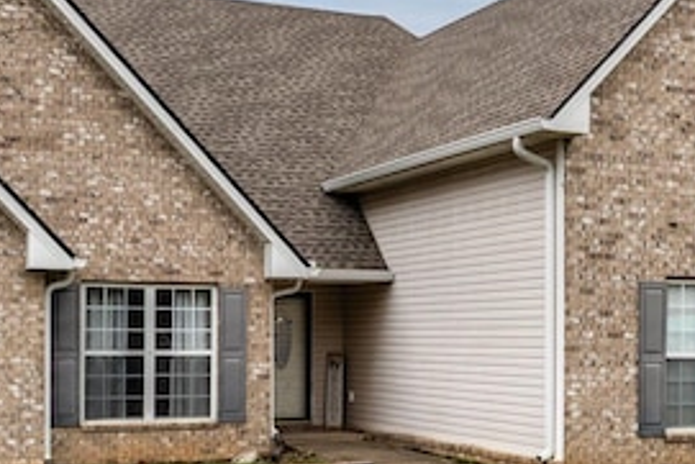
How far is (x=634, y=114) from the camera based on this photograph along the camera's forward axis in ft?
48.0

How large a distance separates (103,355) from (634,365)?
252 inches

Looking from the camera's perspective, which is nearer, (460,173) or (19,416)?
(19,416)

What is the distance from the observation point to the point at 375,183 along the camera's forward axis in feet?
57.0

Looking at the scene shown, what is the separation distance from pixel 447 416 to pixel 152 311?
428 centimetres

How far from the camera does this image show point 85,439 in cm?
1389

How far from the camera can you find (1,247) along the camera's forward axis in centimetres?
1286

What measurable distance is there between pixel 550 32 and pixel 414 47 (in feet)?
21.6

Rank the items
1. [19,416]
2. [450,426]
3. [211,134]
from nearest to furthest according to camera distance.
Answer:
1. [19,416]
2. [450,426]
3. [211,134]

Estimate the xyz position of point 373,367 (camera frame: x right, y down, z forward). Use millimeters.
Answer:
(388, 2069, 18014)

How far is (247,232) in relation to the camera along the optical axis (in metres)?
14.9

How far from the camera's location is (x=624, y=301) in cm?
1437

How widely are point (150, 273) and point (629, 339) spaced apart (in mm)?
5838

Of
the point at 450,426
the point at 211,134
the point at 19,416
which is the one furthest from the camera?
the point at 211,134

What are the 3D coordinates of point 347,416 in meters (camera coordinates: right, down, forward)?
(0.00, 2.93, 18.76)

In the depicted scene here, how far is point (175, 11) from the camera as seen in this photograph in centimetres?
2209

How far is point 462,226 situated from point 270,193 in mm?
3469

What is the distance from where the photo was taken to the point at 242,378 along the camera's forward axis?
14667 millimetres

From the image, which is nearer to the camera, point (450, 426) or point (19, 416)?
point (19, 416)

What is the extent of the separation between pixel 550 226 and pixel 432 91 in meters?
5.21

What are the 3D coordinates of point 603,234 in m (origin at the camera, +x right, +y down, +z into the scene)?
(3.05, 0.04, 14.27)

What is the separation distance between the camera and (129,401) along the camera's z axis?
46.9 ft

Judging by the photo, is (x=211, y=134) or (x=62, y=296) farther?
(x=211, y=134)
